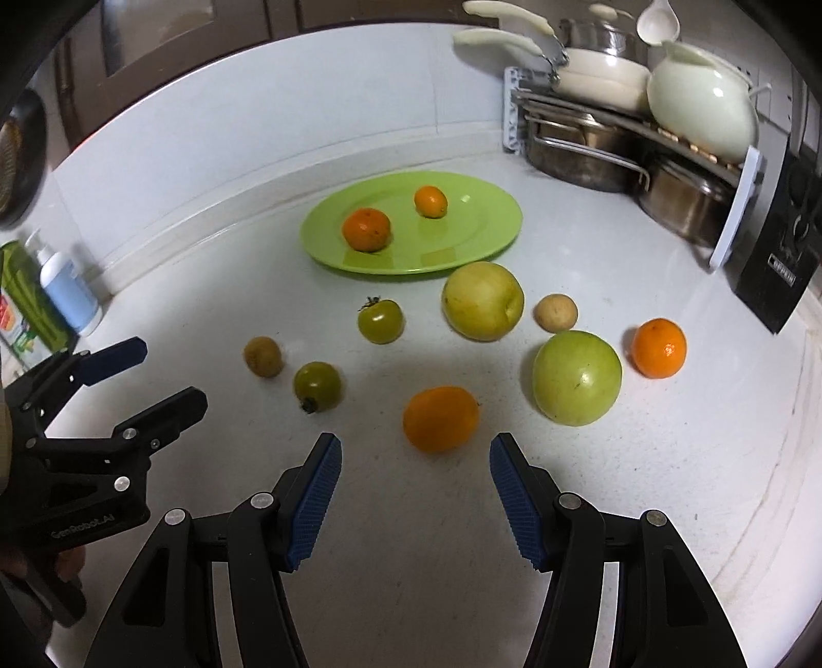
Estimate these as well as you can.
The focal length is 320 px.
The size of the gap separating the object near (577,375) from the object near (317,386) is 104 mm.
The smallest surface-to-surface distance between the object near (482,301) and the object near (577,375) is 32 mm.
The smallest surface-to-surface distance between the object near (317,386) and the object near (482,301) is 72 mm.
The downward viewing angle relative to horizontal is 48°.
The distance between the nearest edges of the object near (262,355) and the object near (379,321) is 55 mm.
